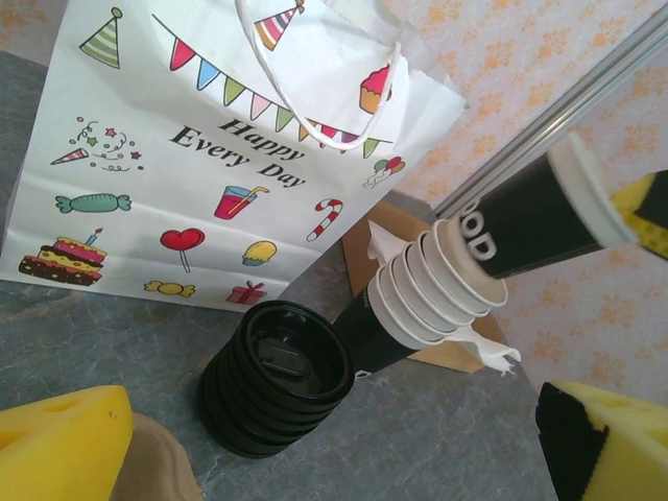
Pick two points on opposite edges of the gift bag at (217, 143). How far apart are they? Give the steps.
Actual span ≈ 21.4 cm
Edges: (37, 119), (409, 169)
Span in the image = sqrt((409 - 37)^2 + (169 - 119)^2) = 375 px
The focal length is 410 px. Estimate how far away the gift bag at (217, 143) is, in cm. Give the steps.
Distance = focal length * actual span / span in the image = 410 * 21.4 / 375 = 23.4 cm
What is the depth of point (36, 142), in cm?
20.8
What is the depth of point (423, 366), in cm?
51.8
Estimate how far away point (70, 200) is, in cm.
24.1
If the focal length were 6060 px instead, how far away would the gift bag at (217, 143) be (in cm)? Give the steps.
Distance = focal length * actual span / span in the image = 6060 * 21.4 / 375 = 345.8 cm
